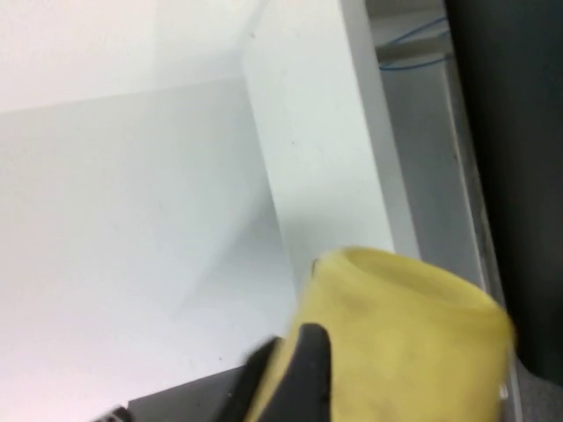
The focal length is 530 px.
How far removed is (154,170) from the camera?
4.223ft

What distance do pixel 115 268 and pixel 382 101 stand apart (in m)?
0.794

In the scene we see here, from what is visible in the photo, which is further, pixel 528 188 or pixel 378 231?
pixel 378 231

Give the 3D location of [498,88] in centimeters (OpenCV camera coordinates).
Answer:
(23.5, -13.6, 56.2)

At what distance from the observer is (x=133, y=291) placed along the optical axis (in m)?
1.264

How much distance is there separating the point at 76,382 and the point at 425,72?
49.69 inches

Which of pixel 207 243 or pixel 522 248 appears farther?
pixel 207 243

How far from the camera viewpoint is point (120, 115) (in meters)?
1.268

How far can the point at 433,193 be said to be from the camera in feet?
5.208

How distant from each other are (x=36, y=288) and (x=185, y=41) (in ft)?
2.090

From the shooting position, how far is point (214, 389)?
96.0 cm

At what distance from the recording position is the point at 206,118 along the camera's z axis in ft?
4.360

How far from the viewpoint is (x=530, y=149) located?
0.531m

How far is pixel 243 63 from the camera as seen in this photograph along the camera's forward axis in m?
1.233

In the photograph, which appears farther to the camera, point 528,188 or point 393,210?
point 393,210

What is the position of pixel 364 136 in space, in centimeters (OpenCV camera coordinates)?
(12.3, -11.0, 72.3)

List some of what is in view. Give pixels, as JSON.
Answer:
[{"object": "yellow cup", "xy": [396, 343]}]

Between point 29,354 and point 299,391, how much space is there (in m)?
1.262
